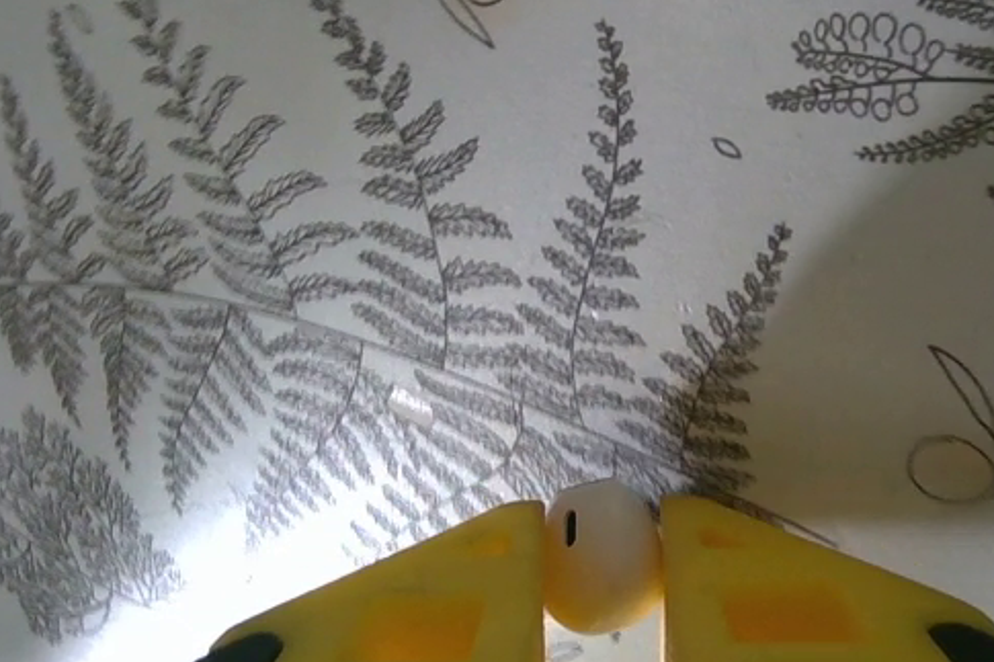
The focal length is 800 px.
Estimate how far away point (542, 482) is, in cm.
10.5
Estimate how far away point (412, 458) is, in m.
0.113
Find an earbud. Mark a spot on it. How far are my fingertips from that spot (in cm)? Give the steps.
Where the fingertips would meet: at (602, 542), depth ≈ 9.3 cm
Earbud: at (601, 535), depth ≈ 8.6 cm
Forward = object depth - fingertip depth = 8.6 - 9.3 = -0.7 cm
Right of the fingertips ≈ 0.0 cm
Down from the fingertips ≈ -0.3 cm
Total distance = √(forward² + right² + down²) = √((-0.7)² + 0.0² + (-0.3)²) = 0.8 cm
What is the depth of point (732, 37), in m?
0.080
